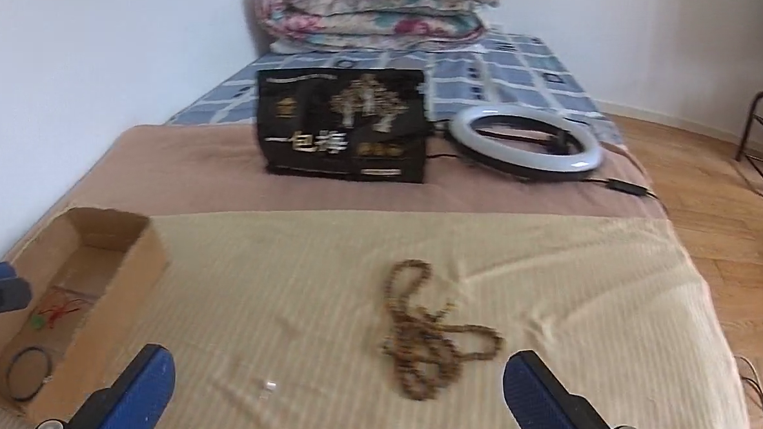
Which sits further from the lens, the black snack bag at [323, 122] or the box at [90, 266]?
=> the black snack bag
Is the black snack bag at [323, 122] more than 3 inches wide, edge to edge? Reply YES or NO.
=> YES
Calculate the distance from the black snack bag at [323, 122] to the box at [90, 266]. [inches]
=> 14.2 inches
